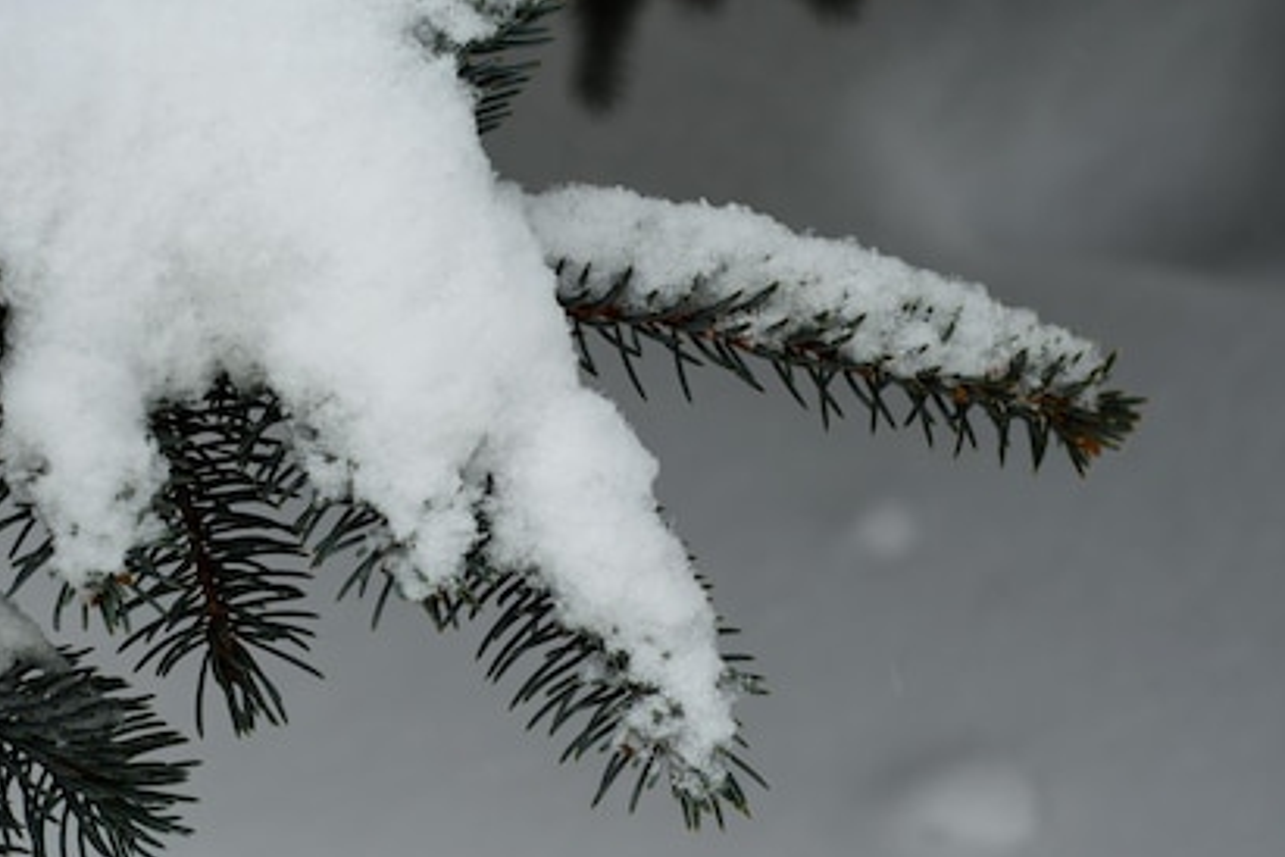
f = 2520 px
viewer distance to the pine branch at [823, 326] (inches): 22.9
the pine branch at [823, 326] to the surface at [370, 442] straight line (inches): 4.7
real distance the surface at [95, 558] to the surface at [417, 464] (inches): 2.8
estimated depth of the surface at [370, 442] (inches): 20.8
